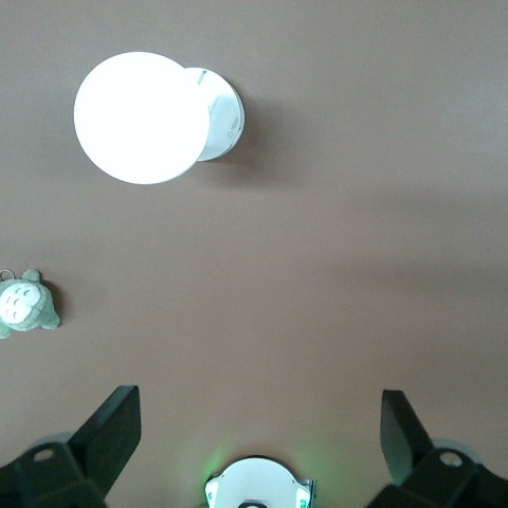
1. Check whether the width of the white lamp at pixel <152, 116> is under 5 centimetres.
No
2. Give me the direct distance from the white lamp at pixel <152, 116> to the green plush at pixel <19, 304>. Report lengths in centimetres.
40.9
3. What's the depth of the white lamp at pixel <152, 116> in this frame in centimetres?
35.9
